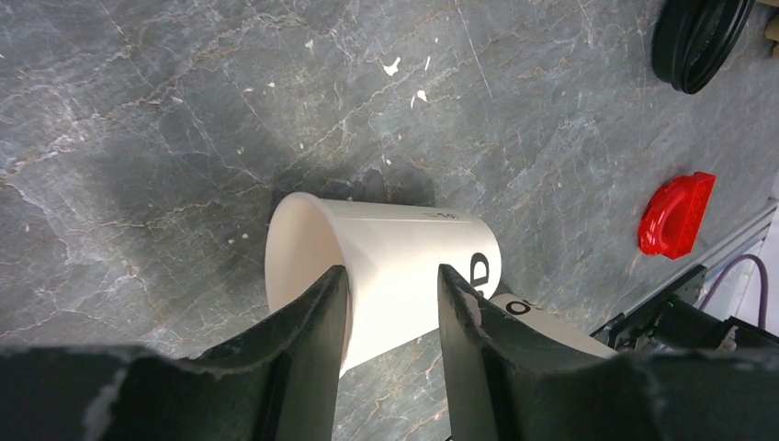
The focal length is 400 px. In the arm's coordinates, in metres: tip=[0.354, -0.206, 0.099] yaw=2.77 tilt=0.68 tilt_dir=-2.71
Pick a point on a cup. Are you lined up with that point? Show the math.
Cup: at (390, 241)
Going straight down, the gripper lands at: (374, 256)
Gap right in the picture ≈ 0.013 m
Gap up in the picture ≈ 0.001 m
Picture right, in the arm's axes = (cos(yaw), sin(yaw)) = (cos(2.77), sin(2.77)) = (-0.932, 0.363)
Picture up, in the arm's axes = (-sin(yaw), cos(yaw)) = (-0.363, -0.932)
Move = gap right × picture right + gap up × picture up = 0.013 × (-0.932, 0.363) + 0.001 × (-0.363, -0.932) = (-0.012, 0.004) m
Target = tip + move = (0.354, -0.206) + (-0.012, 0.004) = (0.342, -0.202) m
Length of the move = √((-0.012)² + 0.004²) = 0.013 m
Lined up (within 0.02 m)? 0.013 < 0.02, so yes
